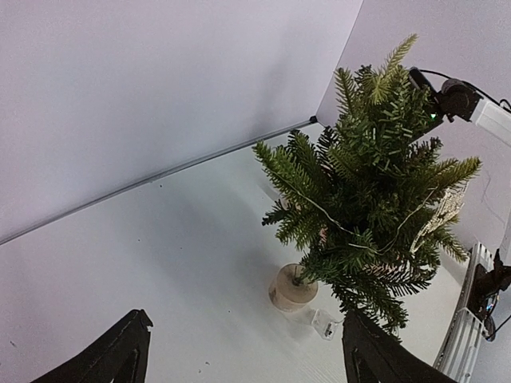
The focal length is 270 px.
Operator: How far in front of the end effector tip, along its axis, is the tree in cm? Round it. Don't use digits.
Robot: twelve centimetres
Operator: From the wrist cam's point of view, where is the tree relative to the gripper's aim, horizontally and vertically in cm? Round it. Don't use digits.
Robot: right nine centimetres, then up zero centimetres
